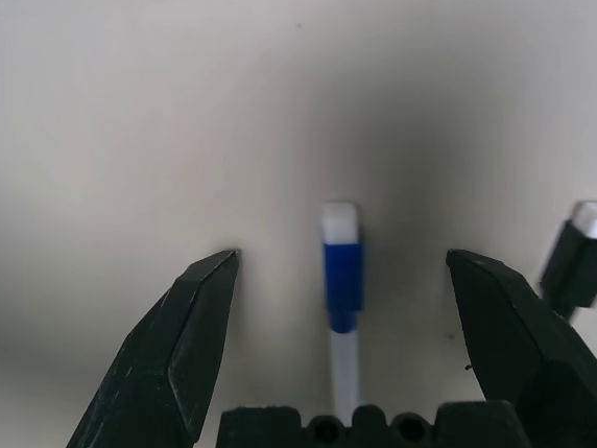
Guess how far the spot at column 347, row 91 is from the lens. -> 4.2 in
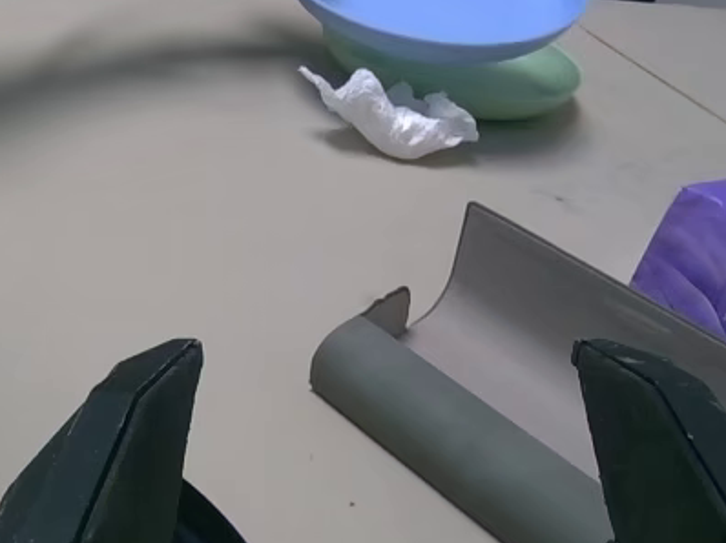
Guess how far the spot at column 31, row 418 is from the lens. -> 8.8 in
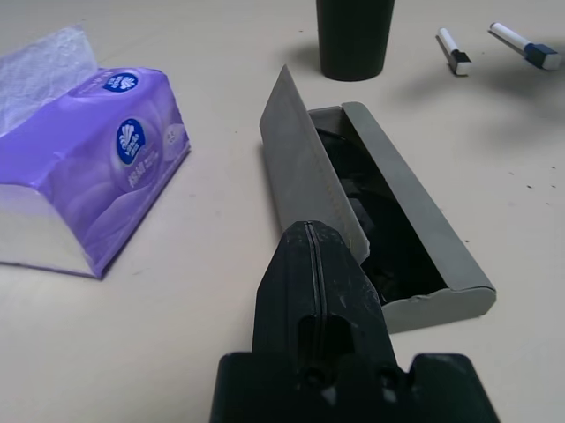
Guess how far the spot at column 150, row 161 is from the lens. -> 8.2 in
